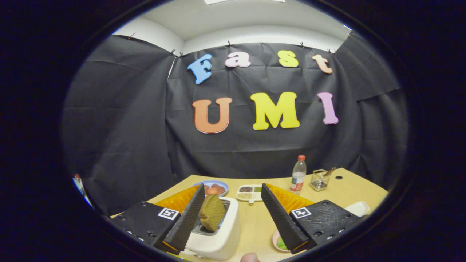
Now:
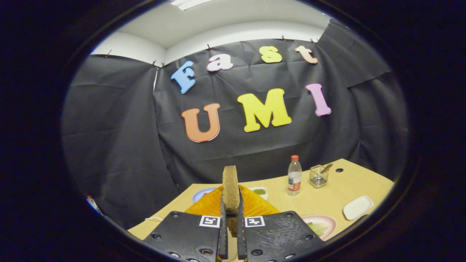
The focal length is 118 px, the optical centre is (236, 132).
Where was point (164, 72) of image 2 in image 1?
[181, 62]
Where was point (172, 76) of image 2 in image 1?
[189, 66]
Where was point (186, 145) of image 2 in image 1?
[192, 135]
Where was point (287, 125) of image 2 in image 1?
[294, 129]
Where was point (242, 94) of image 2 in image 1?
[255, 93]
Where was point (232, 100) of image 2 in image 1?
[245, 97]
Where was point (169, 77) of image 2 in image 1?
[186, 67]
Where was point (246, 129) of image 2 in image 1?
[254, 127]
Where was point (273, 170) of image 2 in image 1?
[274, 171]
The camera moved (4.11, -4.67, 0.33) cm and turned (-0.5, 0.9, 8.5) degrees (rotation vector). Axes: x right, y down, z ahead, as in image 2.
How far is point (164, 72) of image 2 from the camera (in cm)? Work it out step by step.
Match in image 1: (181, 62)
Lens distortion: too large to triangulate
Estimated depth ≈ 90.0 cm
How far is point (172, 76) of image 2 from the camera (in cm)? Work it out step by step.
Match in image 1: (189, 66)
Lens distortion: too large to triangulate
Estimated depth ≈ 89.4 cm
